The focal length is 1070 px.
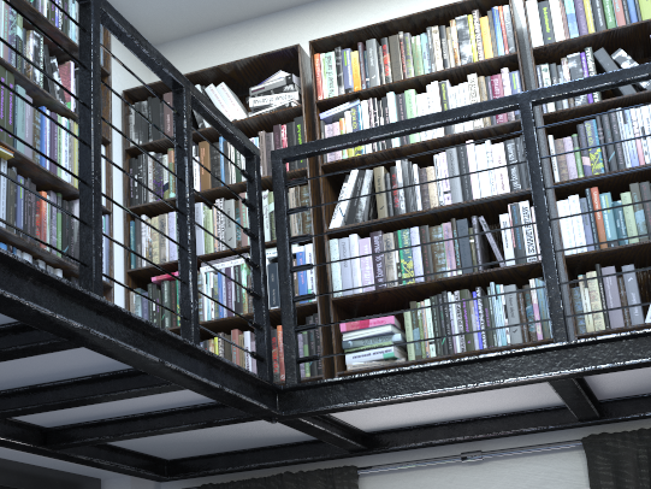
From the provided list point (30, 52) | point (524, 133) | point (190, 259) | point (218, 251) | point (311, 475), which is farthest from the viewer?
point (218, 251)

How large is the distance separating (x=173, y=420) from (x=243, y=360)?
2.46ft

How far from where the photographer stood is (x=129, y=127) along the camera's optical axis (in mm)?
4787

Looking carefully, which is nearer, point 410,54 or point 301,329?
point 301,329

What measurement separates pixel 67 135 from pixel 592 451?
2173 millimetres

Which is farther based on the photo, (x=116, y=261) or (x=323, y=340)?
(x=116, y=261)

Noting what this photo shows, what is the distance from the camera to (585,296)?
12.5 feet

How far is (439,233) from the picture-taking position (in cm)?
409

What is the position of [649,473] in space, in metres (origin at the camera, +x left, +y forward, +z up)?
(-1.13, 3.73, -0.80)

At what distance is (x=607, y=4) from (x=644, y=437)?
1.65 metres

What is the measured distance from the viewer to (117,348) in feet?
8.12

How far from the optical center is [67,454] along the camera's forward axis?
370 centimetres

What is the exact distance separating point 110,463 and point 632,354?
1.97 metres

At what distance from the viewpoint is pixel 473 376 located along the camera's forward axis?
10.5 feet

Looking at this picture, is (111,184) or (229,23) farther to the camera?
(229,23)

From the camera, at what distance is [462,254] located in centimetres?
404

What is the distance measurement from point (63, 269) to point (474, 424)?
1633 millimetres

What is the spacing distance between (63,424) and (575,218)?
1969 millimetres

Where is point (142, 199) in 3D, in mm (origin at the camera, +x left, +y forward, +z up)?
(793, 4619, 195)

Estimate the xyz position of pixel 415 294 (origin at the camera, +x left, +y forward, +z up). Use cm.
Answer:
(-35, 414, -19)

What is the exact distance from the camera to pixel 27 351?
2.48 metres

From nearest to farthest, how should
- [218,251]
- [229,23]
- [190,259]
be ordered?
[190,259]
[218,251]
[229,23]

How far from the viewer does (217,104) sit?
4.63 meters
